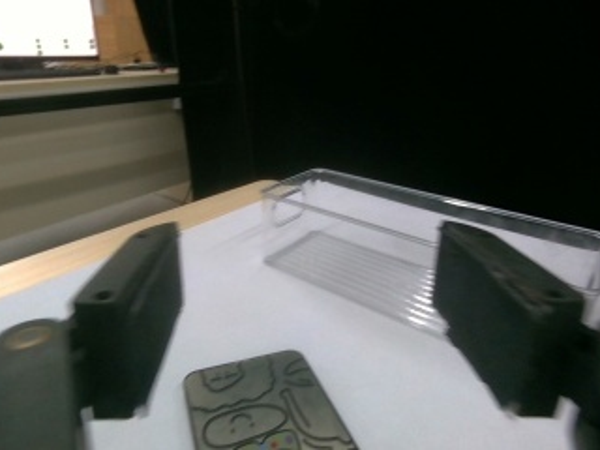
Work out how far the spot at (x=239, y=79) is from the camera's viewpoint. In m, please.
1.392 m
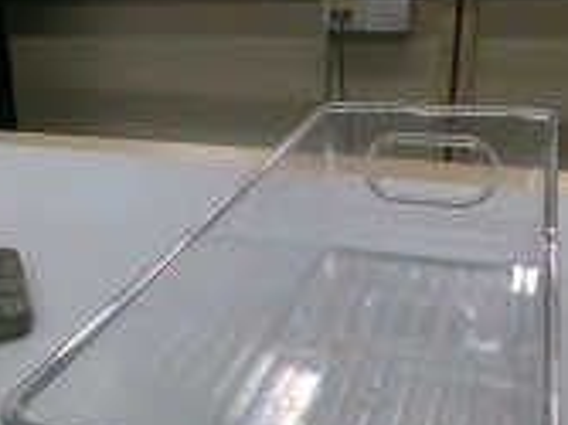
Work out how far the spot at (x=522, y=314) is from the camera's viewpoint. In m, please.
0.314 m
